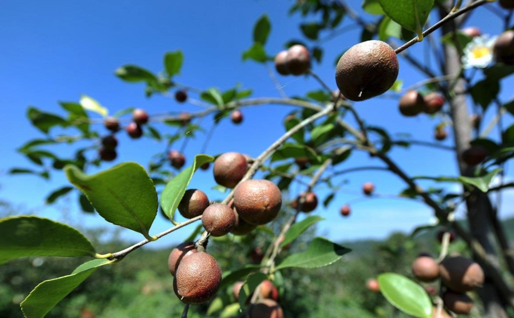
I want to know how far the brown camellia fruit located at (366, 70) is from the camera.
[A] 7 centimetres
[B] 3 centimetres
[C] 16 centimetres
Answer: [C] 16 centimetres
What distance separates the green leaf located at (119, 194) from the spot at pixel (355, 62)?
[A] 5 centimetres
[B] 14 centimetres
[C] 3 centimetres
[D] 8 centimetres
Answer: [B] 14 centimetres
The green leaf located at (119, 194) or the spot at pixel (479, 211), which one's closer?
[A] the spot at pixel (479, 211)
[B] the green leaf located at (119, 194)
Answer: [B] the green leaf located at (119, 194)
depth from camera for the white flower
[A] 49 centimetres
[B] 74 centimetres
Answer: [A] 49 centimetres
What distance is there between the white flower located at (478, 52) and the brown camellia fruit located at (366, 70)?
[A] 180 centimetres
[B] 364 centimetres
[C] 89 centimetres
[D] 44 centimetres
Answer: [D] 44 centimetres
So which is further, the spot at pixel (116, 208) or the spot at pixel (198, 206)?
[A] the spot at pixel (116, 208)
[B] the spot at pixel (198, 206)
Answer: [B] the spot at pixel (198, 206)
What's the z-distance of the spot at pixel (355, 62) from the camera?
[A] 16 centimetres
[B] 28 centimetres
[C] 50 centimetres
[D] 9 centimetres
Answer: [A] 16 centimetres
